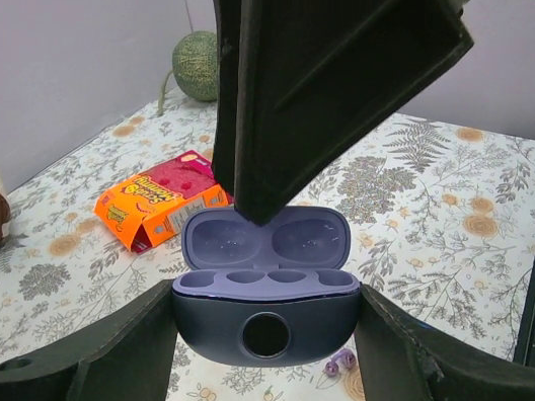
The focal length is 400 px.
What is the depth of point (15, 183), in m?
0.651
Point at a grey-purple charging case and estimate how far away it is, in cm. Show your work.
Position in the image: (265, 298)
Opposite edges: (173, 286), (359, 286)
Size in pixels = 359 − 173 = 186 px
True size ≈ 6.1 cm
Distance from the camera = focal length × true size / size in pixels = 400 × 6.1 / 186 = 13.1 cm
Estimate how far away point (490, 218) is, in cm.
49.4
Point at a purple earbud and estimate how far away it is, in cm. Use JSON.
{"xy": [347, 362], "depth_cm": 36.4}
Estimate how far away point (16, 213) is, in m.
0.577
